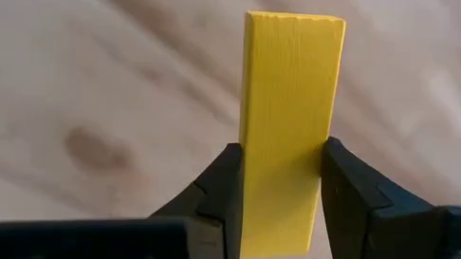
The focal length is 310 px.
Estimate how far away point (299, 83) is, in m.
0.09
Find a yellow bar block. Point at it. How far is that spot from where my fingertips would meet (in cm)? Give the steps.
Where the fingertips would meet: at (278, 154), depth ≈ 10.9 cm
Yellow bar block: at (292, 40), depth ≈ 8.8 cm
Forward = object depth − fingertip depth = 8.8 − 10.9 = -2.1 cm
Right of the fingertips ≈ 0.2 cm
Down from the fingertips ≈ -3.6 cm
Straight-line distance = √(forward² + right² + down²) = √((-2.1)² + 0.2² + (-3.6)²) = 4.2 cm
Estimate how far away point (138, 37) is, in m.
0.14
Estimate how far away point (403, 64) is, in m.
0.20
